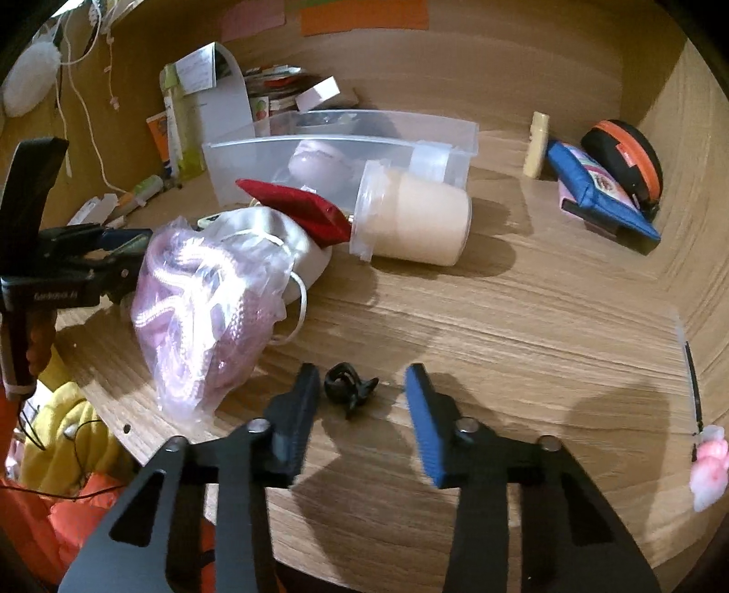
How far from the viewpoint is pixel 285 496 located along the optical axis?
92mm

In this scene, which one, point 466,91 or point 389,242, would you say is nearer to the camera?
point 389,242

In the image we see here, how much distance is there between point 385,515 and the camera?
0.086m

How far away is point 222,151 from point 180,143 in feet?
0.729

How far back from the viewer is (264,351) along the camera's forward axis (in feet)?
0.472

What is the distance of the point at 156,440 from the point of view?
10.3 centimetres

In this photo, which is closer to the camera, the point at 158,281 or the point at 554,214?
the point at 158,281

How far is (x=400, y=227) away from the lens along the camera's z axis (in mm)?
153

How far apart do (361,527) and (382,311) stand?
114 mm

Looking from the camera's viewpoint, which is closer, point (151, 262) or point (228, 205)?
point (151, 262)

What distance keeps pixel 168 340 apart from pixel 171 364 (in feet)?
0.043

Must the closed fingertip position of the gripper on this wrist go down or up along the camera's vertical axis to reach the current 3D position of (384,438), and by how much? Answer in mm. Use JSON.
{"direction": "down", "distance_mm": 21}

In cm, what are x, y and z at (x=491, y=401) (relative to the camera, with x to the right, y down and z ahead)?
(6.2, 4.6, 11.8)

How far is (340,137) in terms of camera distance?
18.2cm

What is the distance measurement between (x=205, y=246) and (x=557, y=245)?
10.58 inches

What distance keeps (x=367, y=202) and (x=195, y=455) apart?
0.140m

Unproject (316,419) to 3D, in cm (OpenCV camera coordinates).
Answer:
(-1.9, 5.2, 11.7)

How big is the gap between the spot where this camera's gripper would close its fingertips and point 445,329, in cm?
5.5

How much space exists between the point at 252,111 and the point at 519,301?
1.391 ft

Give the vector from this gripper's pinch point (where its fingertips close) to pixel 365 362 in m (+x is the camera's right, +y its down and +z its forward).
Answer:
(0.001, -0.007, 0.008)

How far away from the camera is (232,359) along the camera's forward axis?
0.096 meters

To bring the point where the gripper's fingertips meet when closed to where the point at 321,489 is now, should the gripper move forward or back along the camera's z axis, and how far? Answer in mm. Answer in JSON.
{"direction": "back", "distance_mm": 35}

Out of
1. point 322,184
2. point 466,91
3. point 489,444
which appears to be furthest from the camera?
point 466,91

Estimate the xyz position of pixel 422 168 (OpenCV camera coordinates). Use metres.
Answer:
(0.044, -0.095, 0.179)

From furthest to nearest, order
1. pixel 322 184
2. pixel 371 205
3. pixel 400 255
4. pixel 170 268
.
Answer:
pixel 322 184
pixel 400 255
pixel 371 205
pixel 170 268

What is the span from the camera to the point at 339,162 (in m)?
0.199

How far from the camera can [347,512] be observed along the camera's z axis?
87 mm
